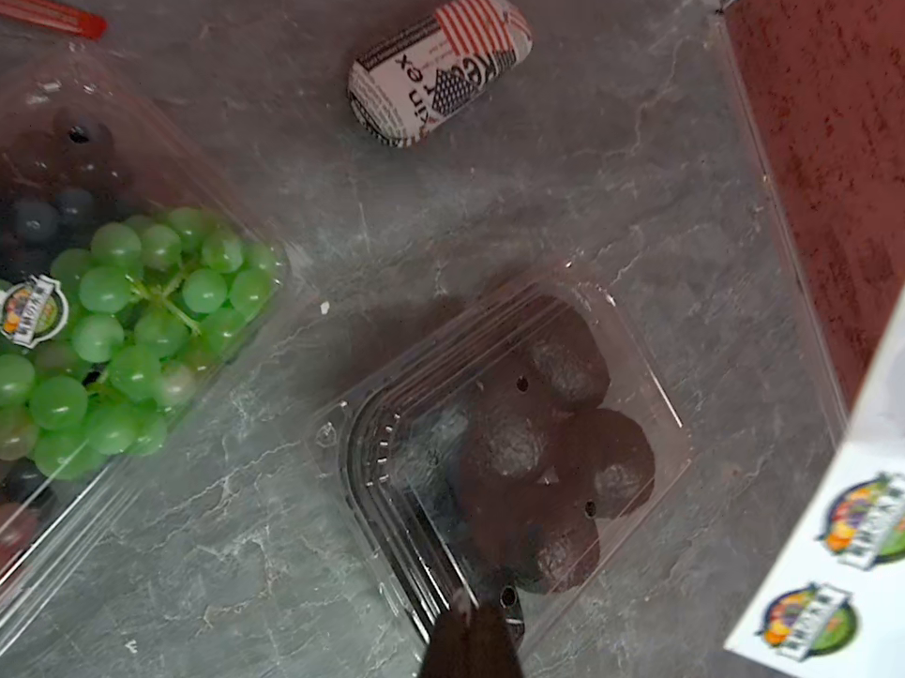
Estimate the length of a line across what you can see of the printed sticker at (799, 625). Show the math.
Actual size ≈ 1.9 cm
Opposite edges: (762, 636), (853, 610)
Size in pixels = √((853 - 762)² + (636 - 610)²) = 95 px
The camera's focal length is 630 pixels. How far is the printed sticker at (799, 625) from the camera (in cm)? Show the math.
Distance from the camera = focal length · actual size / size in pixels = 630 · 1.9 / 95 = 12.6 cm
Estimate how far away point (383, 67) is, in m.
0.404
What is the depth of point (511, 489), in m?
0.314
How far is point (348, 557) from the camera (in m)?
0.350
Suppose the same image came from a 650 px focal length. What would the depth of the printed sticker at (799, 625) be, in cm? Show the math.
Distance from the camera = focal length · actual size / size in pixels = 650 · 1.9 / 95 = 13.0 cm
